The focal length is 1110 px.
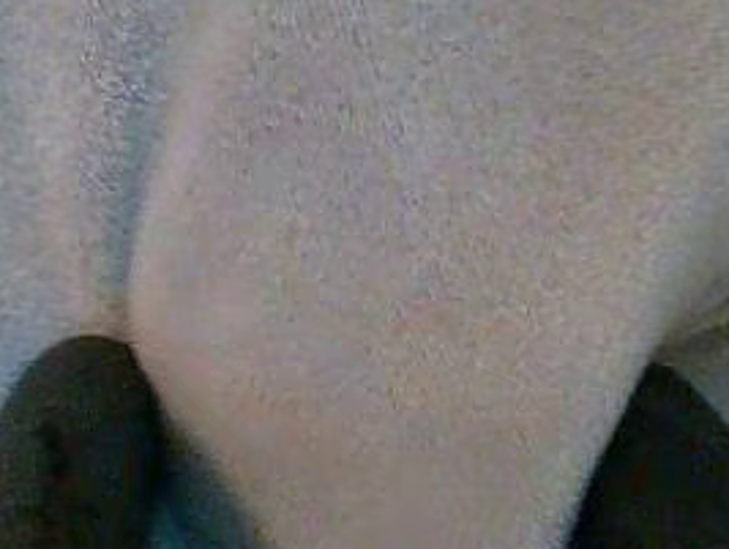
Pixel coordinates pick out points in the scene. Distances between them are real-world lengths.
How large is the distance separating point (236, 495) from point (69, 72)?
38 millimetres

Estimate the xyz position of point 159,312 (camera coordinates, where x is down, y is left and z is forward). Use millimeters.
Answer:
(3, 17, 89)

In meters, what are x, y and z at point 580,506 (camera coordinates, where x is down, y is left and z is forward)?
(0.016, -0.015, 0.078)

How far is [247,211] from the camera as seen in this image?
8.3cm

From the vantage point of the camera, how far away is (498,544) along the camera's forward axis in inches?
3.00

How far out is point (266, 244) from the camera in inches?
3.23

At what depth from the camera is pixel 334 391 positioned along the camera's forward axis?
0.265ft

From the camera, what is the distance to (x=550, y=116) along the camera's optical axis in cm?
7.3

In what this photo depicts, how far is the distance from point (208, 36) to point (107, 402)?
2.9 cm

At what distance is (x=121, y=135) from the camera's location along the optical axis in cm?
9.1

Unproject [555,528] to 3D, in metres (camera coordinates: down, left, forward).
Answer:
(0.017, -0.013, 0.075)

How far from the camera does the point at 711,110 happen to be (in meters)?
0.071

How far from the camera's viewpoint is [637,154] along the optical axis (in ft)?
0.238

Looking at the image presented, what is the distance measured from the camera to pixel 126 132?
91 millimetres

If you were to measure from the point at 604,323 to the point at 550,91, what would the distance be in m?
0.015
